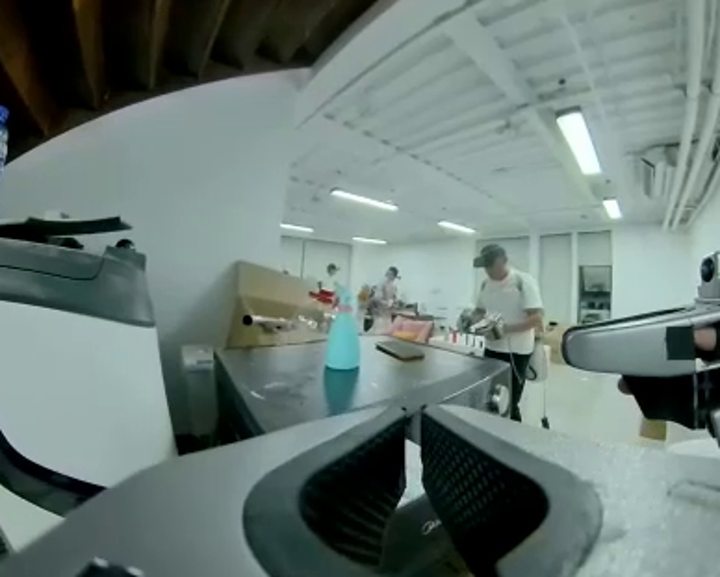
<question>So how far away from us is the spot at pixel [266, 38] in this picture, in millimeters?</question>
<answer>around 1298 mm</answer>
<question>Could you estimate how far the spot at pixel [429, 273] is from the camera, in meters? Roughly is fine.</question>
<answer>around 5.41 m</answer>
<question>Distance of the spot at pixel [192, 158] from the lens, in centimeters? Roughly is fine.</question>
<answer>around 140 cm</answer>
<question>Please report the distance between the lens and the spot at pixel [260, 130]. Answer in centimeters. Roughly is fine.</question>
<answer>around 164 cm</answer>
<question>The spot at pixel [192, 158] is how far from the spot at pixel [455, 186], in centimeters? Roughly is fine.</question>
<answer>around 345 cm</answer>
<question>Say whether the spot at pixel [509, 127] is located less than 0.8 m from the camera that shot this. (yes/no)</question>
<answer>no</answer>
